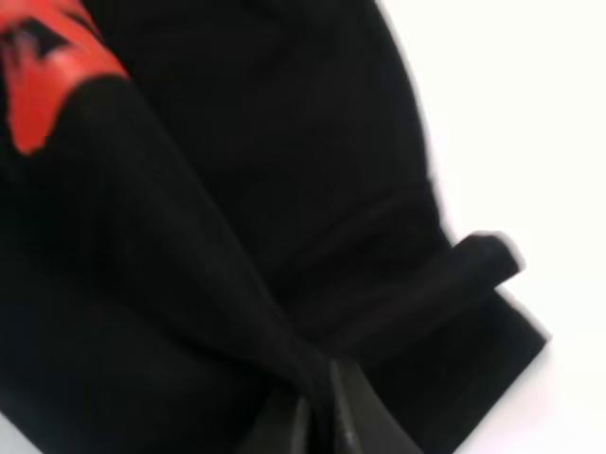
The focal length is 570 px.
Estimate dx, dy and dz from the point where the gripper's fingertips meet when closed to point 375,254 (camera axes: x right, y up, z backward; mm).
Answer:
(25, 21, -105)

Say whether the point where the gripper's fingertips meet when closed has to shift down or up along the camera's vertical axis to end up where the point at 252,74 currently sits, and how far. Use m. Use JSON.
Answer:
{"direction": "up", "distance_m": 0.092}

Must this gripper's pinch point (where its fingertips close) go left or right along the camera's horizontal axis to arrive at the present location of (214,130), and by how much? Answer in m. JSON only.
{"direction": "left", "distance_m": 0.037}

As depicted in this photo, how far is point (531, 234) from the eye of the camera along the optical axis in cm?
25.9

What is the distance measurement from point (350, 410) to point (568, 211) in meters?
0.213

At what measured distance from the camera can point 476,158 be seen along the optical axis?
9.89 inches

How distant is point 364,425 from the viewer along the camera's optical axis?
8.8 cm

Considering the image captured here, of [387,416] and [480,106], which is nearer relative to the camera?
[387,416]

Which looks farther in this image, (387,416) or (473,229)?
(473,229)

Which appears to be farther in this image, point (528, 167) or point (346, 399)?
point (528, 167)

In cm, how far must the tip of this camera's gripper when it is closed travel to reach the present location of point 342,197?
11.3

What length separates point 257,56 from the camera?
22.4 centimetres

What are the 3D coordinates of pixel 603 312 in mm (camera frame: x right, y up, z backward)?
(143, -39, -272)

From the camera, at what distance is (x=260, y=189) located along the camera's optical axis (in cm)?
21.6

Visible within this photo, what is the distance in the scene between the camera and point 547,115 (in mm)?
264

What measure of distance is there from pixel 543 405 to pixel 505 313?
0.053 metres

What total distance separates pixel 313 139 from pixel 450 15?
0.087 metres

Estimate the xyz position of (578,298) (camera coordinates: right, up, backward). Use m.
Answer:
(0.128, -0.031, -0.267)

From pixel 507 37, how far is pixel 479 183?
0.223 feet

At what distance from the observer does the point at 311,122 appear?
0.735 ft

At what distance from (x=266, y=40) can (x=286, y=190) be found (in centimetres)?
6.1

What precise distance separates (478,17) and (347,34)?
64mm

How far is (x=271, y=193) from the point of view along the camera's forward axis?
0.217 meters

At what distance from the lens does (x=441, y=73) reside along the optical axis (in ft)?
0.812

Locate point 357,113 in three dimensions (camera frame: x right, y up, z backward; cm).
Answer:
(2.3, 4.7, -23.1)
